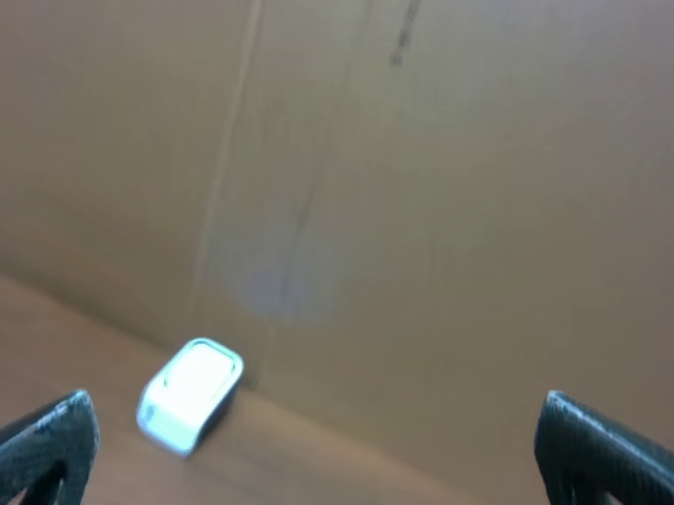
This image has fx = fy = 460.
Which of these is closer to the viewer: the spot at (x=136, y=243) or the spot at (x=652, y=341)?
spot at (x=652, y=341)
Which of these is closer to the viewer: the spot at (x=364, y=173) or the spot at (x=18, y=65)?
spot at (x=364, y=173)
Calculate the distance from the spot at (x=364, y=173) to the spot at (x=282, y=96). In millimeters, please.
145
